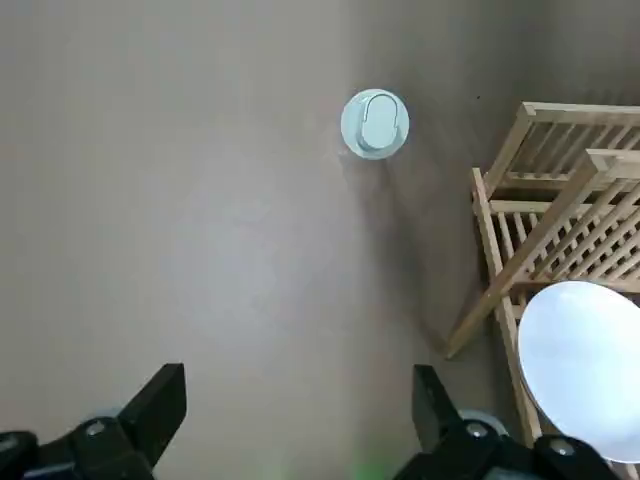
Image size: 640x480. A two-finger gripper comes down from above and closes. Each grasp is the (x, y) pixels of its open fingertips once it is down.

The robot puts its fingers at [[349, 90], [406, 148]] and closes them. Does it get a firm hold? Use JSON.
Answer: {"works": true}

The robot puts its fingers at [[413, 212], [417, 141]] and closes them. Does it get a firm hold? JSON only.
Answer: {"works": false, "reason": "misses"}

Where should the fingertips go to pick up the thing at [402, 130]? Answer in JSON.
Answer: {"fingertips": [[350, 85], [396, 164]]}

